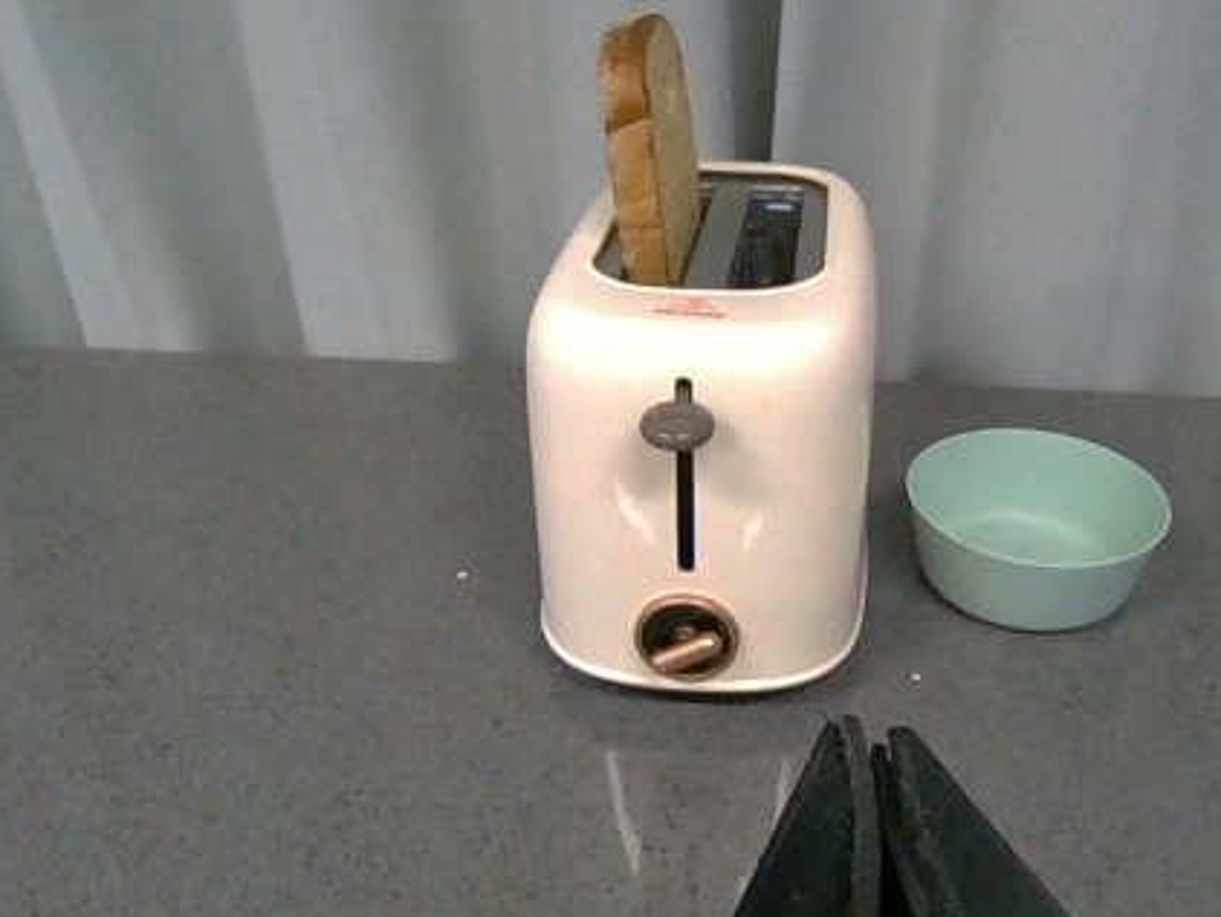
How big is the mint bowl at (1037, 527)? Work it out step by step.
Actual span ≈ 11.4 cm
Edge pixels: (915, 529), (1167, 529)
Apparent span = 1167 - 915 = 252 px
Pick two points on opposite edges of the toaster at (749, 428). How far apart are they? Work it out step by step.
Actual span ≈ 12.1 cm
Edge pixels: (530, 428), (869, 428)
Apparent span = 869 - 530 = 339 px
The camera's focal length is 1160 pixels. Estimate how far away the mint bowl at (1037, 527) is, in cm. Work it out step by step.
Distance from the camera = focal length × actual span / apparent span = 1160 × 11.4 / 252 = 52.5 cm
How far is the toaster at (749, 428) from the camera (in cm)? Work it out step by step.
Distance from the camera = focal length × actual span / apparent span = 1160 × 12.1 / 339 = 41.4 cm
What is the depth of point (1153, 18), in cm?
59.9
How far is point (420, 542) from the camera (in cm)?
56.9
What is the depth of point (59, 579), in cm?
53.6
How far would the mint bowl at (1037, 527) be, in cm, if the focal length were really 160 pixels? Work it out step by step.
Distance from the camera = focal length × actual span / apparent span = 160 × 11.4 / 252 = 7.2 cm
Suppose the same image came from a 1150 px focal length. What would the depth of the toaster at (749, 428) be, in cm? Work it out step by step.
Distance from the camera = focal length × actual span / apparent span = 1150 × 12.1 / 339 = 41.0 cm
